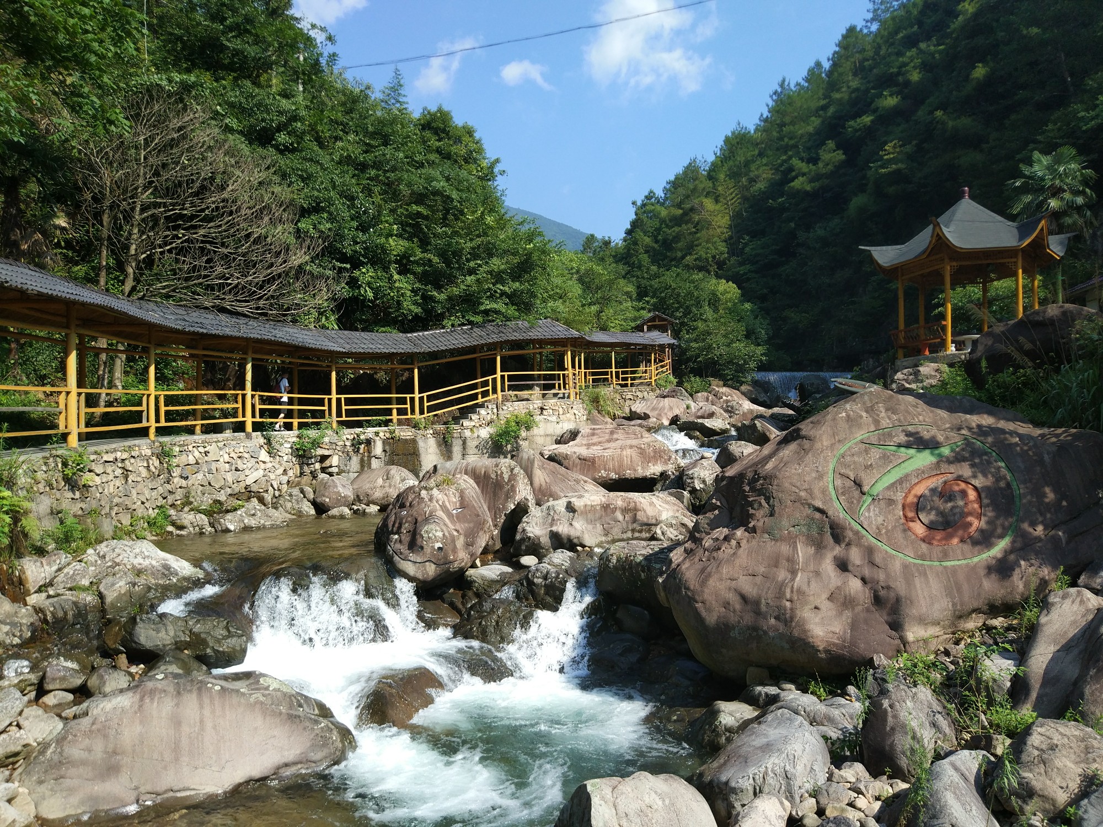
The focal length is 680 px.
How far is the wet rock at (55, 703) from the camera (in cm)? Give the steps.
Edges: (37, 702), (73, 702)
Physical size ≈ 38.3 cm
Size in pixels = 73 − 37 = 36 px
Depth = focal length × physical size / size in pixels = 680 × 38.3 / 36 = 723.4 cm
